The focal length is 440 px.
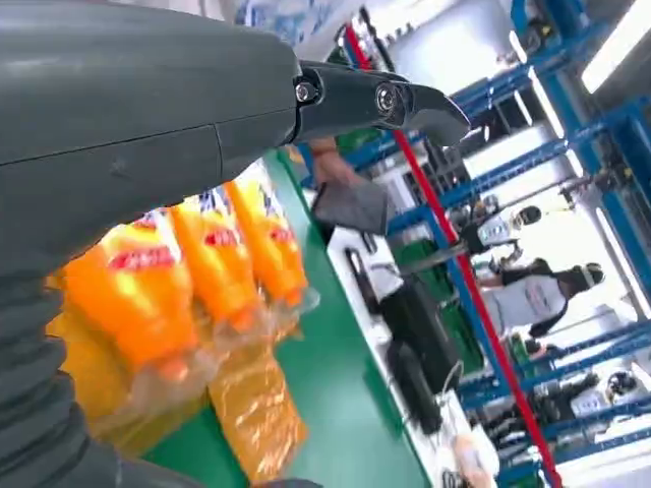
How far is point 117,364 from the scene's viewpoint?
1.078 feet

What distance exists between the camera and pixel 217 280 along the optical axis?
38.2cm

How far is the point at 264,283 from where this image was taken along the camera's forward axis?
0.513 metres

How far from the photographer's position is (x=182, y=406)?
371 mm

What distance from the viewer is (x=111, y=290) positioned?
304mm
